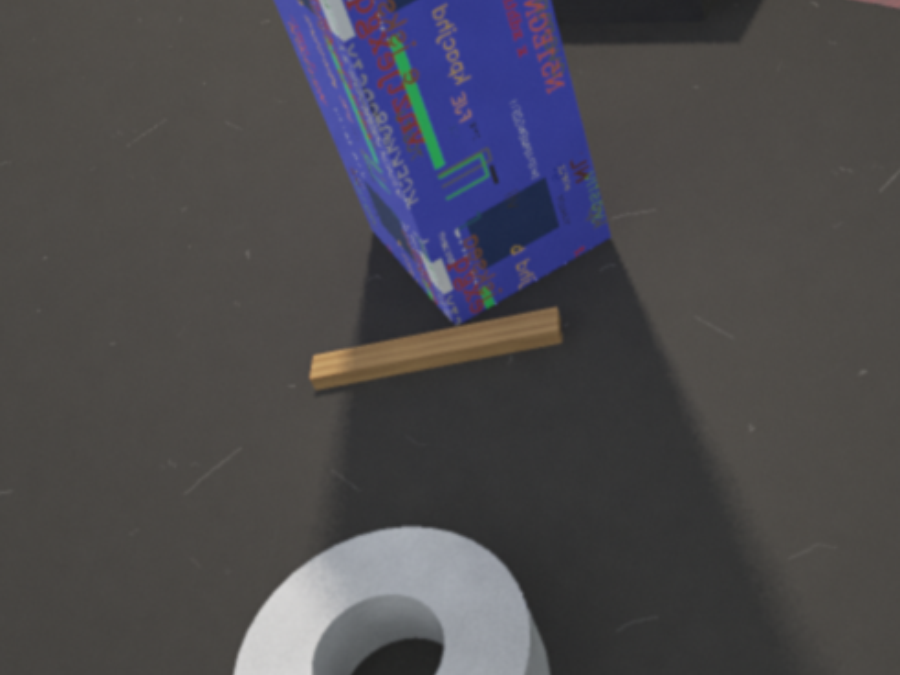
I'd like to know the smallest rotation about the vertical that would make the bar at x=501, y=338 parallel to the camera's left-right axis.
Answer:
2 deg
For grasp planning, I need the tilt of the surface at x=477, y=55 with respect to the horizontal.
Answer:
90 deg
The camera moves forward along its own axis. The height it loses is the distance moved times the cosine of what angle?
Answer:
50 deg
